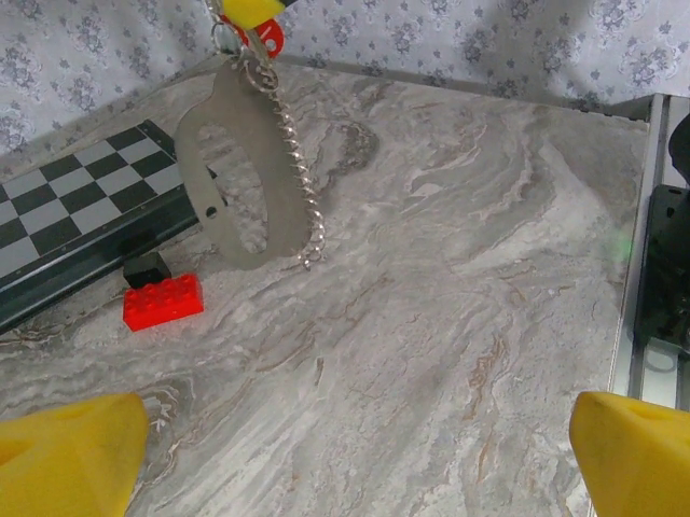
Sliding the red block @ (176, 298) over to the chessboard @ (94, 209) would move it in the image in this vertical direction: up.
to get centred horizontally in the frame, the red block @ (176, 298) needs to go right.
